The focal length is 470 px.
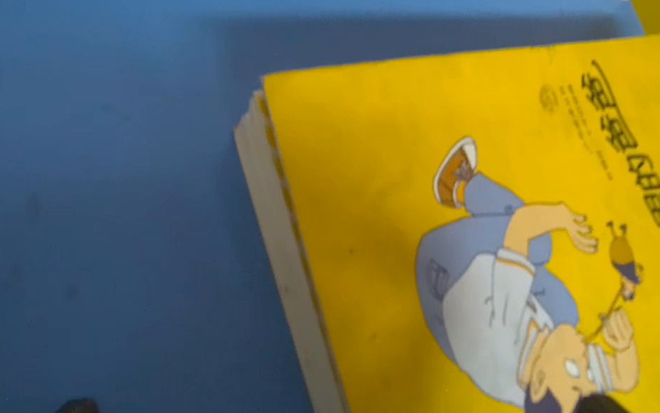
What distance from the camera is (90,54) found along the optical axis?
124 millimetres

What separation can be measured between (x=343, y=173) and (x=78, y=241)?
0.064 m

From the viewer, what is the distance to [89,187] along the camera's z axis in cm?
11.6

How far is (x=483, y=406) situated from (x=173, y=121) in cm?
10.5

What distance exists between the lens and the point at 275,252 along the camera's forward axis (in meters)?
0.126

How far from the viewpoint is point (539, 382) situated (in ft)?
0.426

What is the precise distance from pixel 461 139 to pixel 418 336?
5.4 centimetres

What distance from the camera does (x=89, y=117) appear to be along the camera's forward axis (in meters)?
0.120

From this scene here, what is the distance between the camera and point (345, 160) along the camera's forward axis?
117 millimetres

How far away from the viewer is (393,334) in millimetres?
114

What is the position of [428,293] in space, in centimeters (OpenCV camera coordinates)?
(2.4, 1.9, 12.0)

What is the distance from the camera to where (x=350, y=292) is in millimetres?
111

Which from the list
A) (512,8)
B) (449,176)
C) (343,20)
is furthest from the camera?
(512,8)

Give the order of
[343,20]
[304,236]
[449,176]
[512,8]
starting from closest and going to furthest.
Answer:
[304,236]
[449,176]
[343,20]
[512,8]

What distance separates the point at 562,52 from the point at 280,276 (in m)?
0.127

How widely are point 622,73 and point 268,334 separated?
0.163m

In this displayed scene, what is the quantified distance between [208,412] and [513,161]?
0.106 m

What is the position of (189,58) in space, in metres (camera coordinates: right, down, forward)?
(-0.041, -0.041, 0.136)

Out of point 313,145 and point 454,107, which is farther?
point 454,107

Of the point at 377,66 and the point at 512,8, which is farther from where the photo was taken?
the point at 512,8

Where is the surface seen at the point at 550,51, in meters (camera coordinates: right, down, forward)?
(0.079, -0.052, 0.167)

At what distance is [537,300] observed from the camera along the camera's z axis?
5.38 inches

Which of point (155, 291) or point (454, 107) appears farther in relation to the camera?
point (454, 107)
